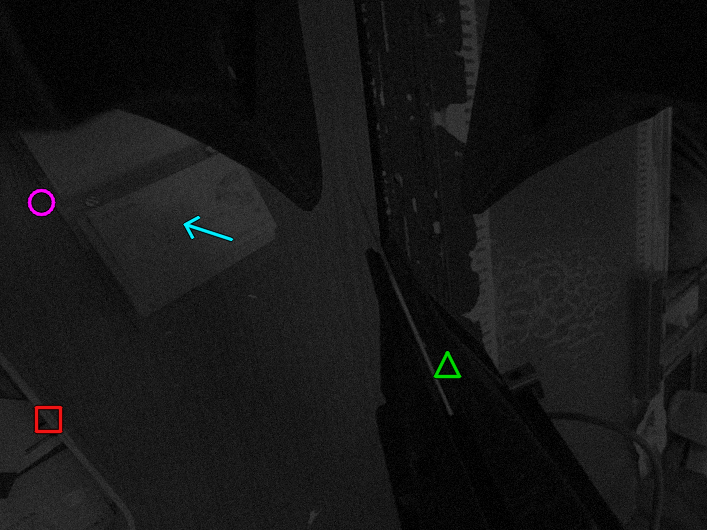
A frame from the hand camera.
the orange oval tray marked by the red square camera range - 0.230 m
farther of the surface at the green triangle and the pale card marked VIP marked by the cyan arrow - The pale card marked VIP marked by the cyan arrow
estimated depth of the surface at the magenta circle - 0.253 m
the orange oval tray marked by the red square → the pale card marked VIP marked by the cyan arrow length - 0.116 m
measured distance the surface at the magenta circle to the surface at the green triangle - 0.221 m
